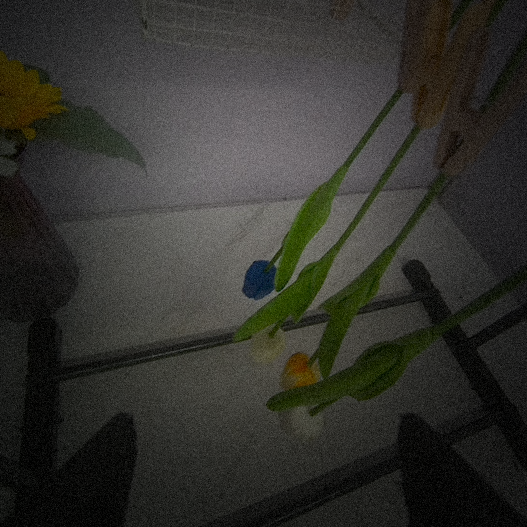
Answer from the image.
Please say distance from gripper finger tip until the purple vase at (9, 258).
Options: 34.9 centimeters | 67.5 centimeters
34.9 centimeters

